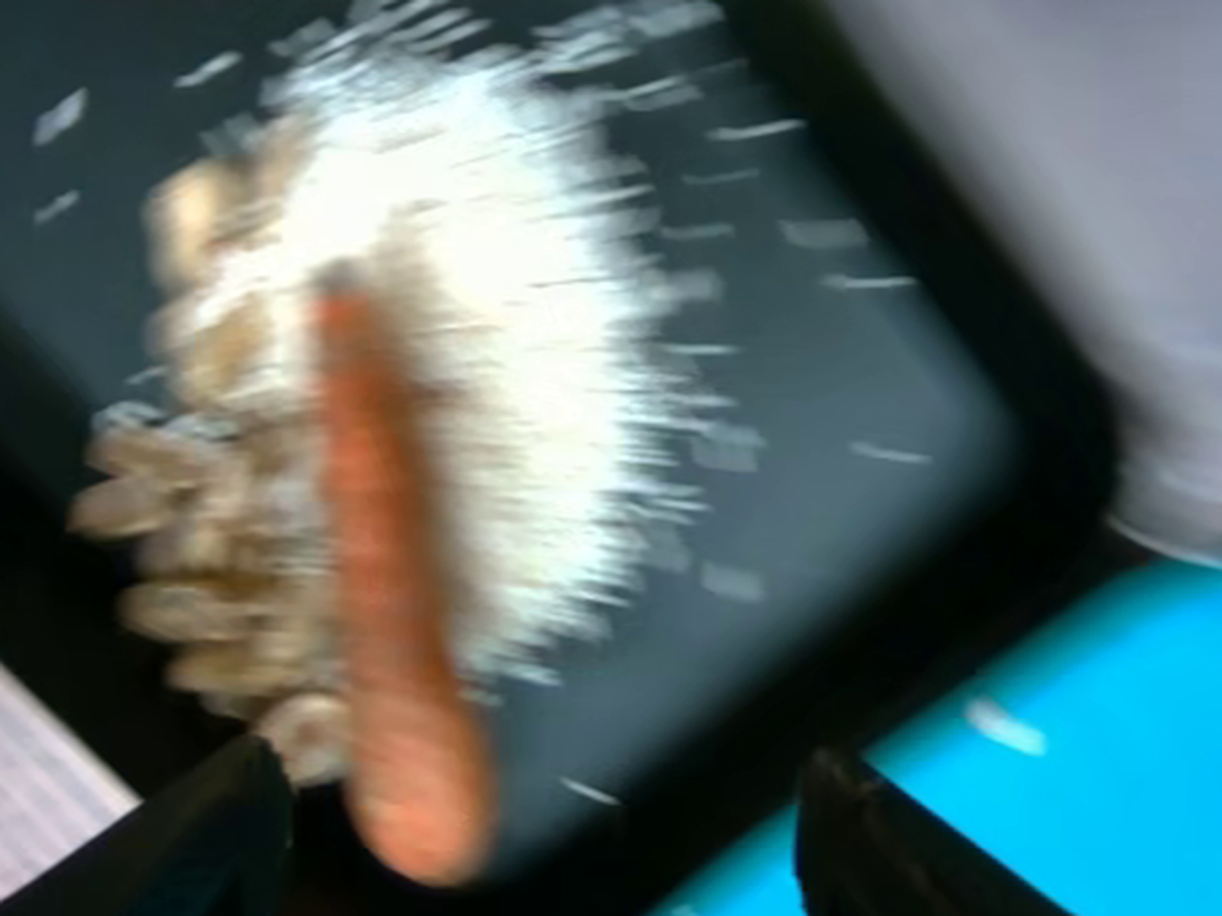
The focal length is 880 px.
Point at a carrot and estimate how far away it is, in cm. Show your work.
Location: (418, 749)
Opposite edges: (365, 288), (431, 881)
Size in the image = √((431 - 365)² + (881 - 288)²) = 597 px
Actual size ≈ 12.0 cm
Depth = focal length × actual size / size in the image = 880 × 12.0 / 597 = 17.7 cm
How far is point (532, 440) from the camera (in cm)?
19.0
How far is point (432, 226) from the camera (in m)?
0.18
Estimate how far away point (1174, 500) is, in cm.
19.6
